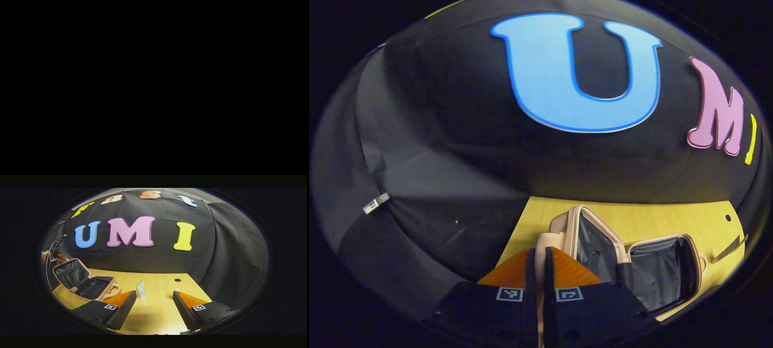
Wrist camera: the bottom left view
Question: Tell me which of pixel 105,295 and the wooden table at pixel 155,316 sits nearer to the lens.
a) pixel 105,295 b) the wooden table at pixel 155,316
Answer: b

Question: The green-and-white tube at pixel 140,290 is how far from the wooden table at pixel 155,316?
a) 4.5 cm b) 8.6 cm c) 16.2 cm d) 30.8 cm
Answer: c

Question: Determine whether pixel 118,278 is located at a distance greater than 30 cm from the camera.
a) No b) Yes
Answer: b

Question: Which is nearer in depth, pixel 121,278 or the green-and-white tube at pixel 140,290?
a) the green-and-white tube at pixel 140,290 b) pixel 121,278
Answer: a

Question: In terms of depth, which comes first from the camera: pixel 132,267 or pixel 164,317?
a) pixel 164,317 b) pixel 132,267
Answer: a

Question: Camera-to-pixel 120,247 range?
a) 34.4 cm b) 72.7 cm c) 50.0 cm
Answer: c

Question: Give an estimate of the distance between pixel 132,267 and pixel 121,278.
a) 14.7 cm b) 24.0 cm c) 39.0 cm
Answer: a

